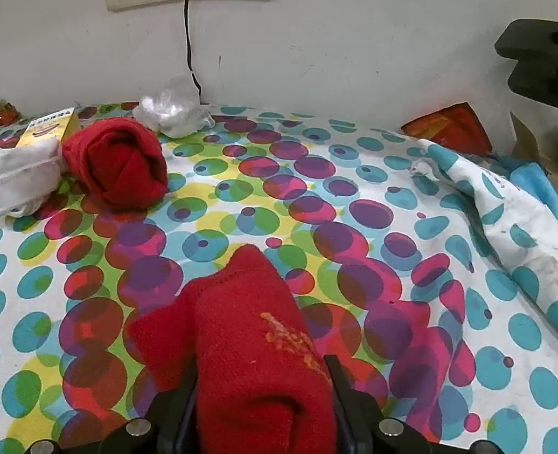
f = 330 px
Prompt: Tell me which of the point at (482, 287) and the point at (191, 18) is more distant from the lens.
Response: the point at (191, 18)

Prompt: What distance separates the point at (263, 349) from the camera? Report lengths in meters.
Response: approximately 0.080 m

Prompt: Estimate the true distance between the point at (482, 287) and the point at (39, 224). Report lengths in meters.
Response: approximately 0.285 m

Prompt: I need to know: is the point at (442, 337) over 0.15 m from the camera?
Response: no

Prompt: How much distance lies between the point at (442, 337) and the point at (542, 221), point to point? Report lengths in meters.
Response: approximately 0.121 m

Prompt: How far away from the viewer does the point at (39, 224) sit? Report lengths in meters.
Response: approximately 0.184 m

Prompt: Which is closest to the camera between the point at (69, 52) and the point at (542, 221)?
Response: the point at (542, 221)

